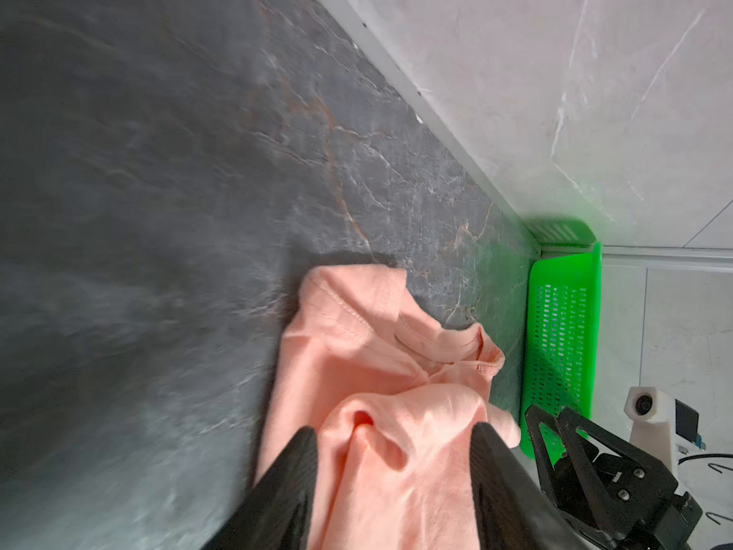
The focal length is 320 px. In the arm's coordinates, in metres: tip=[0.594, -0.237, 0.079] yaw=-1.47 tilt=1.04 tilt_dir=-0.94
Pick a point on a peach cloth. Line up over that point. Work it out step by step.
Peach cloth: pixel (384, 378)
Spot straight below the gripper: (281, 408)
Offset right in the image ~ 0.053 m
Offset up in the image ~ -0.002 m
Image right, in the arm's axes = (cos(yaw), sin(yaw)) = (cos(-1.47), sin(-1.47)) = (0.101, -0.995)
Image up, in the arm's axes = (-sin(yaw), cos(yaw)) = (0.995, 0.101)
Move = offset right * image right + offset up * image up = 0.053 * (0.101, -0.995) + (-0.002) * (0.995, 0.101) = (0.003, -0.053) m
Target = tip + move = (0.594, -0.237) + (0.003, -0.053) = (0.597, -0.290) m
Distance to move = sqrt(0.003**2 + (-0.053)**2) = 0.053 m
Lined up before the move (within 0.02 m)? 0.053 >= 0.02, so no
